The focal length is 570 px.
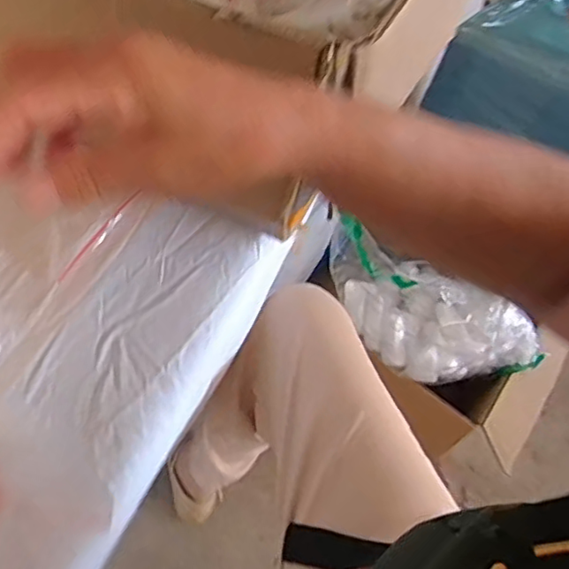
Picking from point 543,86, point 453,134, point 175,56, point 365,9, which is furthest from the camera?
point 543,86

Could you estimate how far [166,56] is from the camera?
20.3 centimetres

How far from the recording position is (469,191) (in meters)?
0.29

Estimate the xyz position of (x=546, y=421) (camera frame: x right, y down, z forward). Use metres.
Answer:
(0.481, 0.250, 1.208)

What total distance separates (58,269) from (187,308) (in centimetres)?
11.4

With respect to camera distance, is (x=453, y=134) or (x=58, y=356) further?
(x=58, y=356)

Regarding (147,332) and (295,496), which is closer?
(147,332)

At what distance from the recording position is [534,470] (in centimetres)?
120.7

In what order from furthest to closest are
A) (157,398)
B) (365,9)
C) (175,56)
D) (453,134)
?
1. (157,398)
2. (365,9)
3. (453,134)
4. (175,56)

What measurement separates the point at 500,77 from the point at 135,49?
743 millimetres

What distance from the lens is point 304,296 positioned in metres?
0.67

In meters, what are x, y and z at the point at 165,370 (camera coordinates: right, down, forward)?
(-0.096, 0.067, 0.454)

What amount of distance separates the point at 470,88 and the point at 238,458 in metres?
0.62

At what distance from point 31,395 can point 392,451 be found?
35.1 cm

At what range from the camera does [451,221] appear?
29.2 cm

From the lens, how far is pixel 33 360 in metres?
0.43

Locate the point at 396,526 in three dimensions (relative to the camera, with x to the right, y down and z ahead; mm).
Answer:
(91, 206, 544)

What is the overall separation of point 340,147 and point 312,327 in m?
0.41

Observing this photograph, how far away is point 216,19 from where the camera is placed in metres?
0.34

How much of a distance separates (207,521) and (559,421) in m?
0.69

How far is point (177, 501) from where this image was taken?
37.12 inches

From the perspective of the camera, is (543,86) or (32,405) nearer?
(32,405)

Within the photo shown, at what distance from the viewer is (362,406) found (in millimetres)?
613
